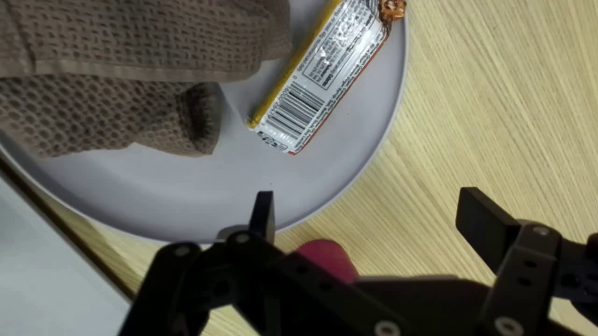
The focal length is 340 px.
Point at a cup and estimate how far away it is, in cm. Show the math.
Pixel: (327, 256)
Edge pixels: (306, 242), (358, 273)
Size in pixels = sqrt((358 - 306)**2 + (273 - 242)**2) = 61 px
Actual size ~ 5.2 cm
Depth = focal length * actual size / size in pixels = 340 * 5.2 / 61 = 29.0 cm
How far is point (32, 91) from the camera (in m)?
0.15
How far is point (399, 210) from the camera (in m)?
0.31
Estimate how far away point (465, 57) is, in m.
0.25
